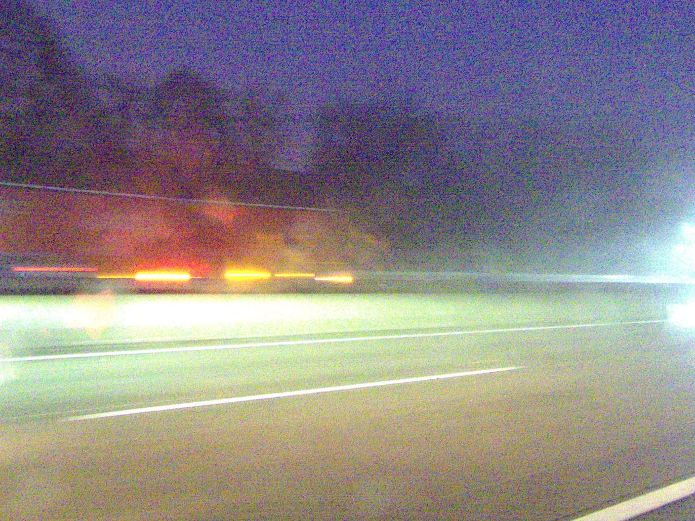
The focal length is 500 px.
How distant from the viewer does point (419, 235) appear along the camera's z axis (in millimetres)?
52315

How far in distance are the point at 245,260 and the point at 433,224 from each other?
33.9m

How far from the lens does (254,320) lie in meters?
11.4

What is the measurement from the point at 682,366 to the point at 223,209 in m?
19.3

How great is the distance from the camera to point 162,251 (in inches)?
865

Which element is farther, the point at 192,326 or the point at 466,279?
the point at 466,279

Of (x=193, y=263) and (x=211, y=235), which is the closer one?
(x=193, y=263)

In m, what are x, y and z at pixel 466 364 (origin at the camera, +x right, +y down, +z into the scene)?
(1.88, 1.57, 7.80)

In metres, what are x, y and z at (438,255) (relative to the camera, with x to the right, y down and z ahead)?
(9.37, -0.48, 51.49)

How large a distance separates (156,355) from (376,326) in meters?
6.19

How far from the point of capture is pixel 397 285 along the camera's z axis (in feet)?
51.6

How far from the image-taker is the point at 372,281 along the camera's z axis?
14.8 meters

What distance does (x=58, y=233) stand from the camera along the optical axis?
1989 cm

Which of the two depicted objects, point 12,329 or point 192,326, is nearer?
point 12,329

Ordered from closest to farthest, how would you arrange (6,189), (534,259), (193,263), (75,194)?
(6,189)
(75,194)
(193,263)
(534,259)

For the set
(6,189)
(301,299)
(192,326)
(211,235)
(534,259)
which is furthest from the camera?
(534,259)

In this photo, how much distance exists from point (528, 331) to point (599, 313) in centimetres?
710

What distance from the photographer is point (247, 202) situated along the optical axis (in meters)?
24.0

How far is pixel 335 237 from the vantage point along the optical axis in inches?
1043

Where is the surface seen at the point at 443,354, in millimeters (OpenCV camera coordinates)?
(1713, 1614, 8866)

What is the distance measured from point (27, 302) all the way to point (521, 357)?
9.03 m

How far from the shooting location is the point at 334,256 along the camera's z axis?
26.5m

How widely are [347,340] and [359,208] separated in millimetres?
17384
